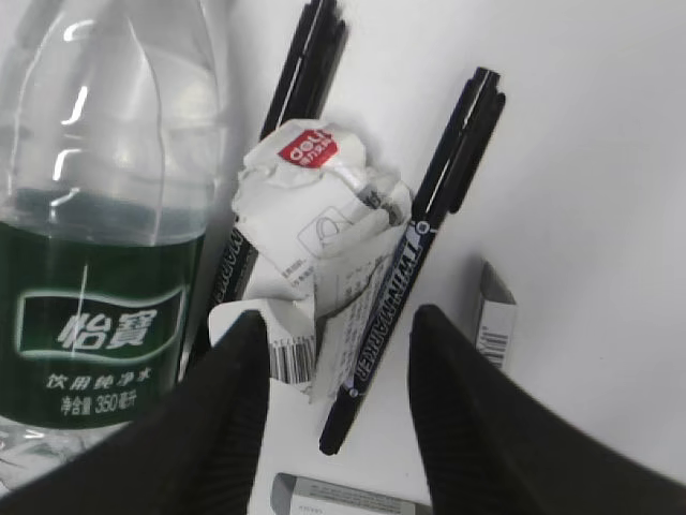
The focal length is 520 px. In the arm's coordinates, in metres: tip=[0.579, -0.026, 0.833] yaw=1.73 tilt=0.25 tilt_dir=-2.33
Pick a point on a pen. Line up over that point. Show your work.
Pen: pixel (424, 235)
Spot straight below the gripper: (350, 310)
Error right in the picture ~ 0.021 m
Error up in the picture ~ 0.016 m
Picture right, in the arm's axes = (cos(yaw), sin(yaw)) = (cos(1.73), sin(1.73)) = (-0.159, 0.987)
Picture up, in the arm's axes = (-sin(yaw), cos(yaw)) = (-0.987, -0.159)
Move = error right * picture right + error up * picture up = 0.021 * (-0.159, 0.987) + 0.016 * (-0.987, -0.159) = (-0.019, 0.018) m
New position = tip + move = (0.579, -0.026) + (-0.019, 0.018) = (0.560, -0.008) m
Distance to move = sqrt((-0.019)**2 + 0.018**2) = 0.026 m
Lined up before moving (within 0.02 m)? 0.026 >= 0.02, so no
